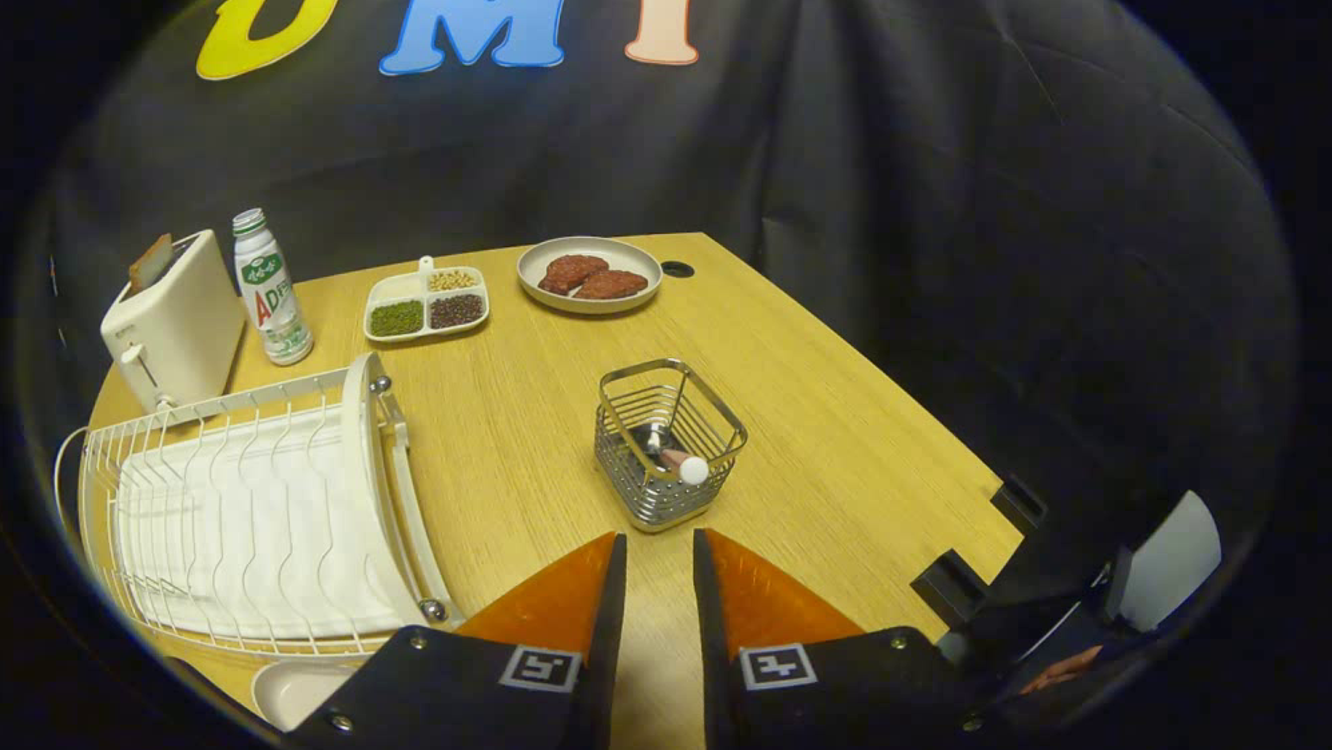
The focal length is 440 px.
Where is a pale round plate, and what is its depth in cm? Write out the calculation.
Location: (621, 254)
Opposite edges: (519, 275), (663, 275)
Apparent size = 663 − 519 = 144 px
Physical size ≈ 19.7 cm
Distance from the camera = focal length × physical size / apparent size = 440 × 19.7 / 144 = 60.2 cm
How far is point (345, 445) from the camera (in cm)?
16.6
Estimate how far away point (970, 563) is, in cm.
27.7
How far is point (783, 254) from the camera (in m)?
1.012
